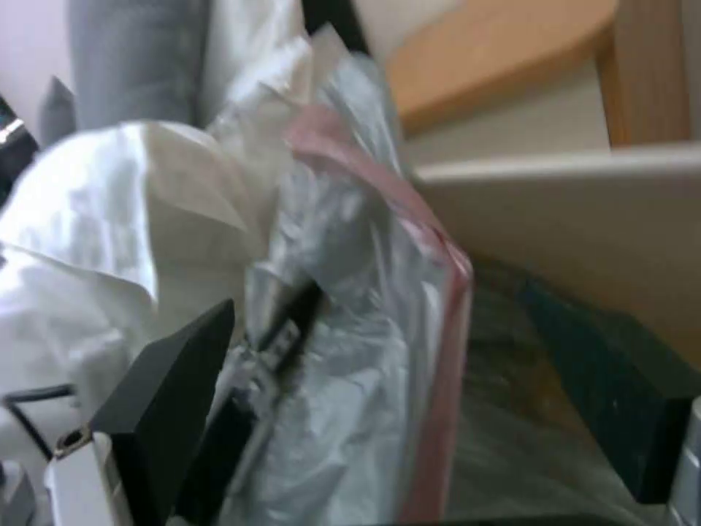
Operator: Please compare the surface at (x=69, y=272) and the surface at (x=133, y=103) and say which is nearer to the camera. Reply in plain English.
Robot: Should be the surface at (x=69, y=272).
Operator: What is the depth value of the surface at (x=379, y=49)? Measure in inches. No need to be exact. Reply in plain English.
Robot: 29 inches from the camera.
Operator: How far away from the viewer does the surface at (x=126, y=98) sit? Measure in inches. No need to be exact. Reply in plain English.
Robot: The surface at (x=126, y=98) sits about 22 inches away.
